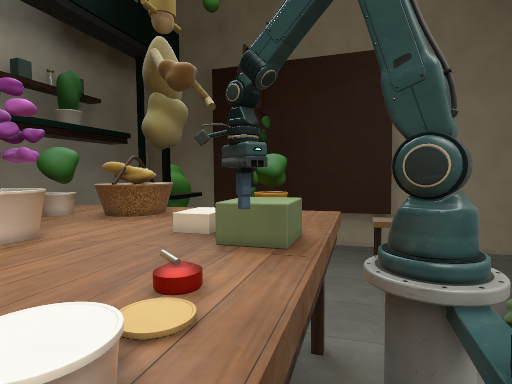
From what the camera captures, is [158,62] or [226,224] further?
[158,62]

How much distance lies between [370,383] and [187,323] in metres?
1.51

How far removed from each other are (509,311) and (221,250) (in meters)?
2.34

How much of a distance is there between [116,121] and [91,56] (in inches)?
36.37

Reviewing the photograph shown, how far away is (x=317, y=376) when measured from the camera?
1.65m

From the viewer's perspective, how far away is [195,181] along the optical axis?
5.31 metres

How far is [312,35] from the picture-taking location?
4597mm

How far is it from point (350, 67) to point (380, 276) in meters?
4.53

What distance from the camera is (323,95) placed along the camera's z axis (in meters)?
4.53

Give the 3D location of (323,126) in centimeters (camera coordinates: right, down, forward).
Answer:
(96.3, -93.5, 455.5)

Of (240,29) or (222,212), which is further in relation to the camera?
(240,29)

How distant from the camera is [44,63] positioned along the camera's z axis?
3.72m

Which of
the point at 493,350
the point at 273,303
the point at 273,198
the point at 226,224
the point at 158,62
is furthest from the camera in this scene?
the point at 158,62

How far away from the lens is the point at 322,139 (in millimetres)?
4570

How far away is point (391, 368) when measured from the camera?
1.466 ft

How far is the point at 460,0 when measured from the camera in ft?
13.18

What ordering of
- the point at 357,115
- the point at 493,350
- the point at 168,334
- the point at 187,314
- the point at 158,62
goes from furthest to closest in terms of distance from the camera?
the point at 357,115 → the point at 158,62 → the point at 187,314 → the point at 168,334 → the point at 493,350

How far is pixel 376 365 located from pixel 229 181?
3.65m

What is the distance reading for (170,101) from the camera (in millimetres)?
3040

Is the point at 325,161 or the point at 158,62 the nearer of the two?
the point at 158,62

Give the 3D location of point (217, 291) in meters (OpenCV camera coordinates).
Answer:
(-0.076, 0.197, 0.631)

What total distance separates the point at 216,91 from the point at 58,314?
4.99m

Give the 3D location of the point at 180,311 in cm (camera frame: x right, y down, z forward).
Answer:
(-12.2, 19.3, 51.4)
